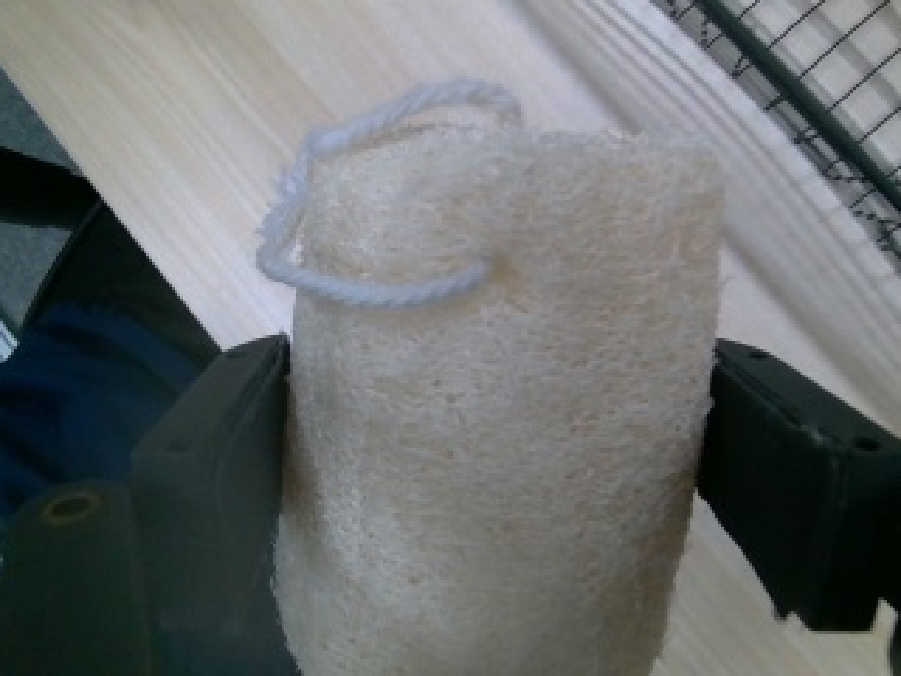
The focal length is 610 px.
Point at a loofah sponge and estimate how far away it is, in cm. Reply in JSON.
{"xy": [502, 404], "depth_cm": 7.2}
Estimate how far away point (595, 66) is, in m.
0.204
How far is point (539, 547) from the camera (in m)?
0.076
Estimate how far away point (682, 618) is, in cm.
22.2
